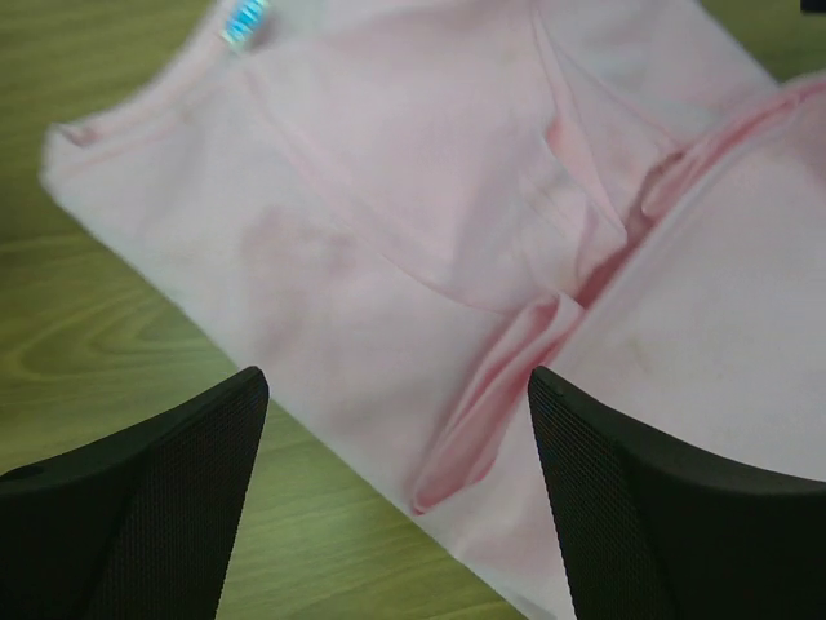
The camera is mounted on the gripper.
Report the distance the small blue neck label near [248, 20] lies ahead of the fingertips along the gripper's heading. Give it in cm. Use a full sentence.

The approach-axis offset between the TCP and the small blue neck label near [248, 20] is 17.3 centimeters.

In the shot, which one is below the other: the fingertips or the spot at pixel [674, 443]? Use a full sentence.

In the shot, the spot at pixel [674, 443] is below the fingertips.

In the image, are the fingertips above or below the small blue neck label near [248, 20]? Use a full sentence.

In the image, the fingertips are below the small blue neck label near [248, 20].

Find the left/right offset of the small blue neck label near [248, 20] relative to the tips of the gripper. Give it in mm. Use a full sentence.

The left-right offset of the small blue neck label near [248, 20] with respect to the end effector is 71 millimeters to the left.

